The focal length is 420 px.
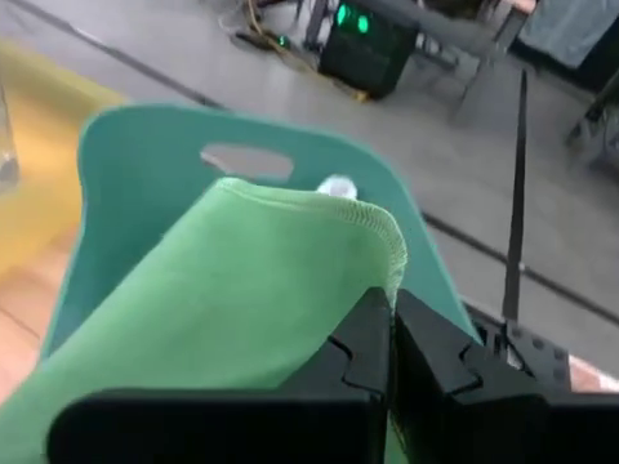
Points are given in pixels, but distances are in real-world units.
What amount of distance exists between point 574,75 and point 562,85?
0.615 ft

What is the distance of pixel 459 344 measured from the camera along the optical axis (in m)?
0.071

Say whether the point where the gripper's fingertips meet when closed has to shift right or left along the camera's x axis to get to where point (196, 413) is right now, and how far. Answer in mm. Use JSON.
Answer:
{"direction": "left", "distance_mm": 31}

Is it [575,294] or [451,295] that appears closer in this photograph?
[451,295]

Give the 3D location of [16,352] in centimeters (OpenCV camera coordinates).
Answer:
(-16.5, 6.8, 25.4)

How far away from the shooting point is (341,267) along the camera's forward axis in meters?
0.118

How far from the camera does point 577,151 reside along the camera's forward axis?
10.726 feet

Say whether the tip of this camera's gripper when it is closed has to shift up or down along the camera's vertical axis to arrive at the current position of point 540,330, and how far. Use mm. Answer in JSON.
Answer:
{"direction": "down", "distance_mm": 387}

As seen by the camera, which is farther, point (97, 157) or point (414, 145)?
point (414, 145)

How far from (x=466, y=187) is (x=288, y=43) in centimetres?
162.2

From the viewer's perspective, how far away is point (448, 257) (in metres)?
1.831

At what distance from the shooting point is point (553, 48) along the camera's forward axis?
4.247 meters

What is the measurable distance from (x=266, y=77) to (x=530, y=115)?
94.33 inches

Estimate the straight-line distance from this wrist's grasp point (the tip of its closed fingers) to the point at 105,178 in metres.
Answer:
0.199

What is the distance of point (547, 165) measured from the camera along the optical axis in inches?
113.87

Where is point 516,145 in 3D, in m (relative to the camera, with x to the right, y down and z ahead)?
(1.529, -0.643, 2.967)

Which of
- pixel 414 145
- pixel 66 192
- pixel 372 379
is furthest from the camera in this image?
pixel 414 145

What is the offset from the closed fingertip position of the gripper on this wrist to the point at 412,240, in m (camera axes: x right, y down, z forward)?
(0.044, -0.014, 0.153)

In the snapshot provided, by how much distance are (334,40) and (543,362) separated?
2.767 meters

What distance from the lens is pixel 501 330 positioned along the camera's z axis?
345 mm

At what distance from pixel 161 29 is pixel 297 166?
2.740 meters

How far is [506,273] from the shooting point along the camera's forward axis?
186.8 centimetres

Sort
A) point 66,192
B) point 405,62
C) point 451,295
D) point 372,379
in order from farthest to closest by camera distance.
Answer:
point 405,62 > point 66,192 > point 451,295 > point 372,379

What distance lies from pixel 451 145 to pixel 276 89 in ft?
3.753

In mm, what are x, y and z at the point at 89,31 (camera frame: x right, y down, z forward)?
(-1148, -1056, 2330)

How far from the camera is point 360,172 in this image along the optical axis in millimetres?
296

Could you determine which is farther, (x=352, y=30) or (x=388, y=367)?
(x=352, y=30)
